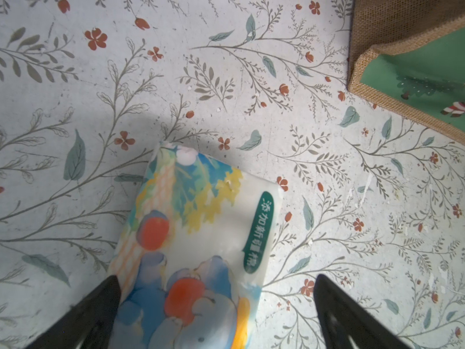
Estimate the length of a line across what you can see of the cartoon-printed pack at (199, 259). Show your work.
True size ≈ 8.7 cm
Edge pixels: (118, 240), (265, 275)
Size in the image = √((265 - 118)² + (275 - 240)²) = 151 px
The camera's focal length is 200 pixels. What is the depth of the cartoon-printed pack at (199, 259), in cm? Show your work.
Depth = focal length · true size / size in the image = 200 · 8.7 / 151 = 11.5 cm
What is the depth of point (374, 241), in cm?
22.0
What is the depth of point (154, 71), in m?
0.167
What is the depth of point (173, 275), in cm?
10.2
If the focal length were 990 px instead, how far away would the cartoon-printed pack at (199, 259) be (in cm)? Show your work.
Depth = focal length · true size / size in the image = 990 · 8.7 / 151 = 57.0 cm
